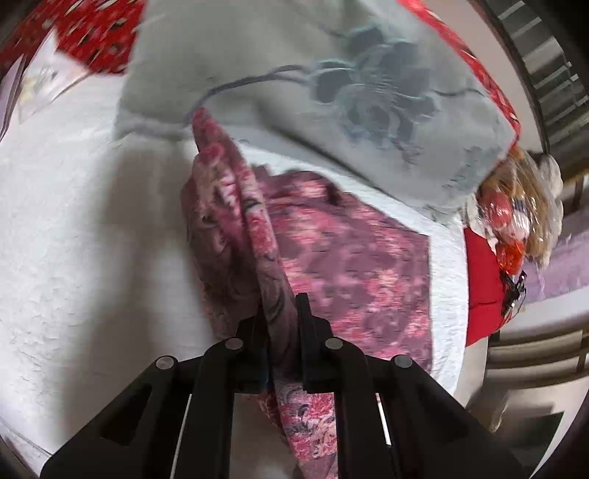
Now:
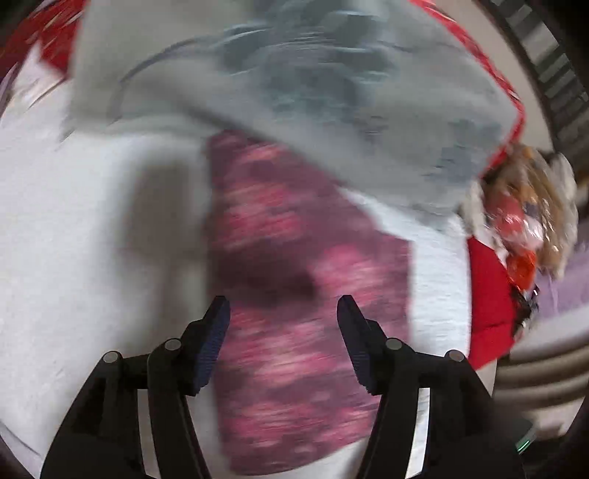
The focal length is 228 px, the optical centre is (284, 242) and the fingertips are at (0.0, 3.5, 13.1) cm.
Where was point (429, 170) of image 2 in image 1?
[445, 183]
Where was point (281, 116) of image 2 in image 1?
[352, 141]
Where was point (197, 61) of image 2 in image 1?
[295, 87]
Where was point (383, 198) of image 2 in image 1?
[407, 202]
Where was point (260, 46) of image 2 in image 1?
[347, 84]
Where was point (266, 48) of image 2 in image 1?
[351, 85]
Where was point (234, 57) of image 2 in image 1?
[325, 89]
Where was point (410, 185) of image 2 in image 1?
[430, 194]
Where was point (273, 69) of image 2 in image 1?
[353, 104]
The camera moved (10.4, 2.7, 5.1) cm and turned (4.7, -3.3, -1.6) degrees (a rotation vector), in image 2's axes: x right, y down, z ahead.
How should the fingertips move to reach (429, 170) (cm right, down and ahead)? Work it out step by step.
In image 1: (445, 183)
Lens distortion: too large to triangulate
Depth ≈ 25.3 cm
Right of the camera ≈ 19.6 cm
Down from the camera ≈ -9.7 cm
From the fingertips = (right, down, depth) − fingertips = (19.6, -9.7, 25.3) − (0.0, 3.5, 13.1) = (19.6, -13.2, 12.2) cm
Between the fingers? no
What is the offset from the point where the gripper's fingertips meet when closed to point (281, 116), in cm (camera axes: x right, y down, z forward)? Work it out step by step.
In image 1: (352, 141)
Lens distortion: too large to triangulate
Depth ≈ 20.4 cm
Right of the camera ≈ -0.4 cm
Down from the camera ≈ -12.6 cm
From the fingertips = (right, down, depth) − fingertips = (-0.4, -12.6, 20.4) − (0.0, 3.5, 13.1) = (-0.4, -16.1, 7.3) cm
Between the fingers? no
